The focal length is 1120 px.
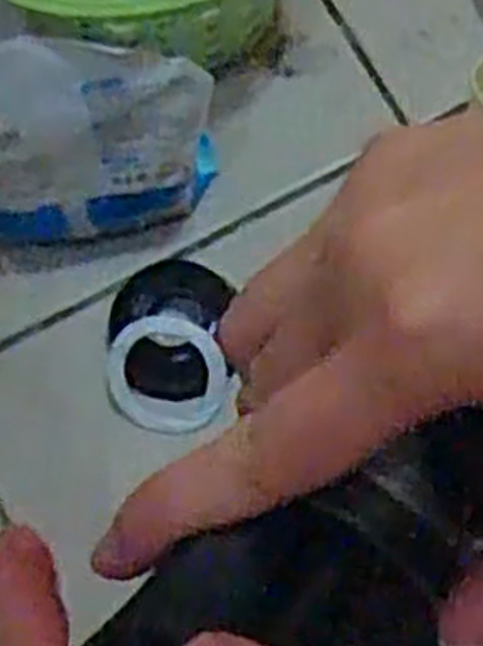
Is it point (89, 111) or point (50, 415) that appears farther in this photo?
point (50, 415)

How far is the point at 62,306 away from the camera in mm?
656

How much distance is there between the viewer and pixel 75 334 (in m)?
0.646

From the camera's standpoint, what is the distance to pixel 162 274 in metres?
0.614

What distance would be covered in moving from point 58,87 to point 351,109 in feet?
0.694

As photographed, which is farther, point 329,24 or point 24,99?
point 329,24

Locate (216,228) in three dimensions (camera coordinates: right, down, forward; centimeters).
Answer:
(-1.4, -5.4, 64.4)

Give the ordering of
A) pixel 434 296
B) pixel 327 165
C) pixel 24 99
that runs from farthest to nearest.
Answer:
pixel 327 165 > pixel 24 99 > pixel 434 296

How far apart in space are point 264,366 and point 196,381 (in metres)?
0.364

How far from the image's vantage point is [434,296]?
20.6 centimetres

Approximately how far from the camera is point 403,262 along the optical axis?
0.207m

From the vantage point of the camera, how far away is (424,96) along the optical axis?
0.663 meters

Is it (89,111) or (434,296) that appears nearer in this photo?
(434,296)

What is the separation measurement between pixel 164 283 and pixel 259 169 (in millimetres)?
95

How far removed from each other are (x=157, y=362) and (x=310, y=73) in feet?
0.657

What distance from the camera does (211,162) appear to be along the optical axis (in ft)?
2.143

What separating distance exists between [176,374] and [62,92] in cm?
16.5

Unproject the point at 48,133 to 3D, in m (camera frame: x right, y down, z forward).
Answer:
(-0.089, -0.088, 0.532)

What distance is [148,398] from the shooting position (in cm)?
61.1

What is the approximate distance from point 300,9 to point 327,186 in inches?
4.41

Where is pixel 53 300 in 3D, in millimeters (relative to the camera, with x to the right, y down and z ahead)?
(-108, -13, 658)

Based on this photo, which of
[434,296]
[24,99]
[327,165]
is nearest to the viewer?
[434,296]

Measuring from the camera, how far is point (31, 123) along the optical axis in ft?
1.722
